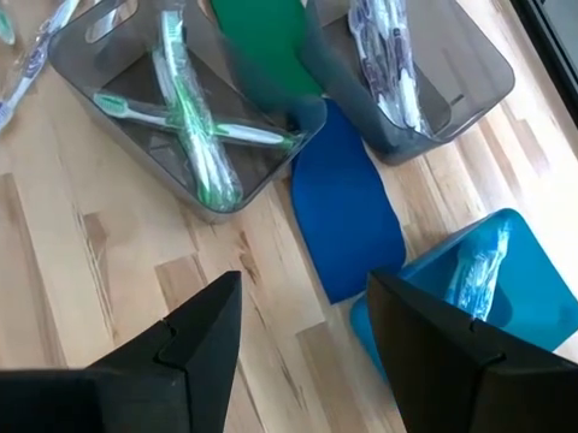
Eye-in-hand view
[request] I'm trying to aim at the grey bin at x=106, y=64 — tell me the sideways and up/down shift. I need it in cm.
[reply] left by 16.2 centimetres, up by 6.1 centimetres
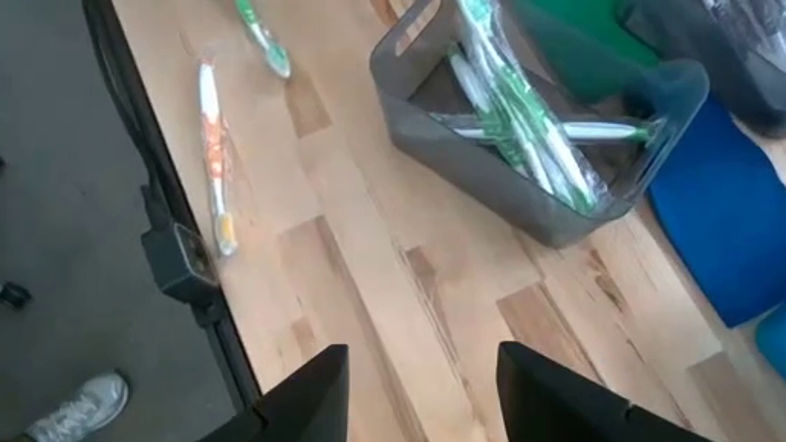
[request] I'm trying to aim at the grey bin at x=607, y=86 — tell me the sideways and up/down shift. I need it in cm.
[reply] right by 16.3 centimetres, up by 5.8 centimetres
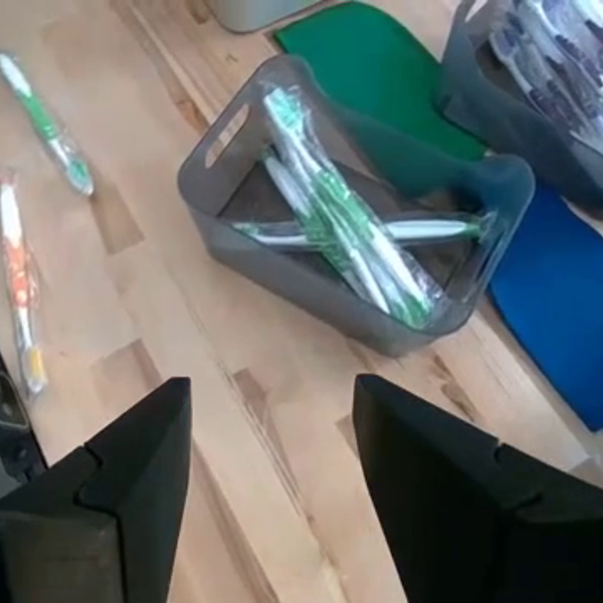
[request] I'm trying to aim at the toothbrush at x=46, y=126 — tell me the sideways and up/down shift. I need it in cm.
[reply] left by 16.7 centimetres, up by 3.2 centimetres
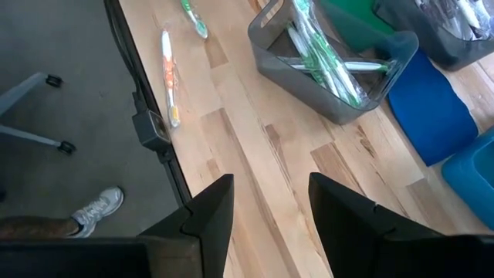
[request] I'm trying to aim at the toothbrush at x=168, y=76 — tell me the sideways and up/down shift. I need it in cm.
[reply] left by 14.6 centimetres, up by 0.8 centimetres
